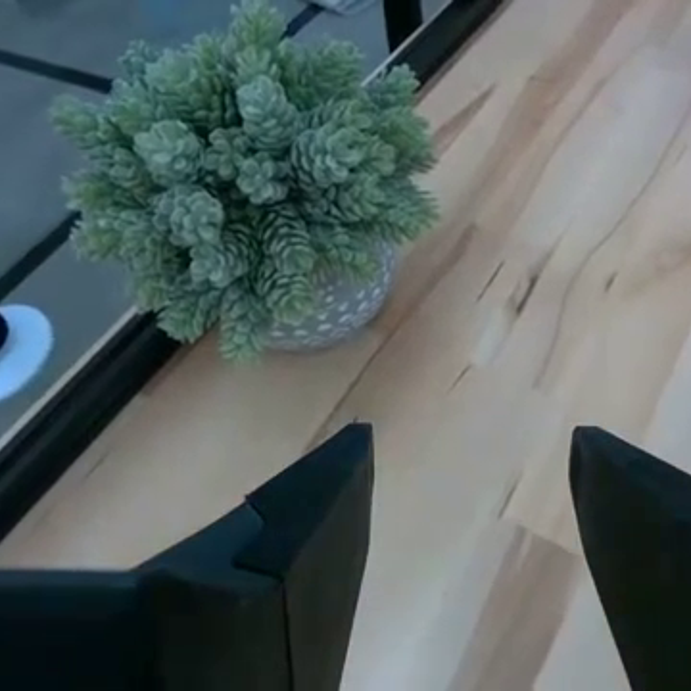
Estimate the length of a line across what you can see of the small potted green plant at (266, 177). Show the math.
Real size ≈ 14.8 cm
Endpoints: (76, 210), (430, 149)
Apparent size = √((430 − 76)² + (210 − 149)²) = 359 px
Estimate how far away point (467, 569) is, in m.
0.249
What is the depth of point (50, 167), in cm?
205.5
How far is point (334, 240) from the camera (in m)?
0.245
